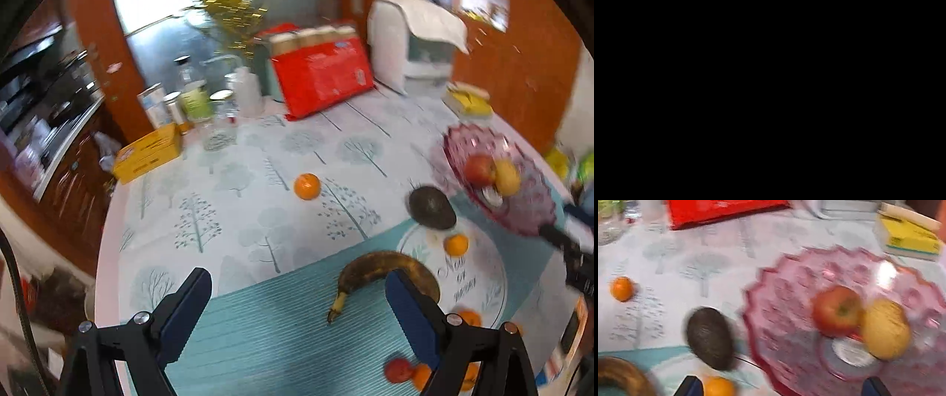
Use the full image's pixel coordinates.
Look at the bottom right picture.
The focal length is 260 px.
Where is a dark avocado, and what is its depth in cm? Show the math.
Pixel: (709, 337)
Opposite edges: (689, 348), (733, 331)
Apparent size = √((733 − 689)² + (348 − 331)²) = 47 px
True size ≈ 5.3 cm
Distance = focal length × true size / apparent size = 260 × 5.3 / 47 = 29.3 cm
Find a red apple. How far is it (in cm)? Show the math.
Pixel: (838, 310)
Opposite edges: (811, 311), (863, 311)
Apparent size = 863 − 811 = 52 px
True size ≈ 6.4 cm
Distance = focal length × true size / apparent size = 260 × 6.4 / 52 = 32.0 cm
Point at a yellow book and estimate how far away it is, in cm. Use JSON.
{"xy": [908, 234], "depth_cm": 47.6}
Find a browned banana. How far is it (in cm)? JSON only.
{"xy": [619, 379], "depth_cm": 24.0}
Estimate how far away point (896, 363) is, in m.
0.305
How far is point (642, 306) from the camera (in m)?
0.358
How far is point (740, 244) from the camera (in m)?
0.494
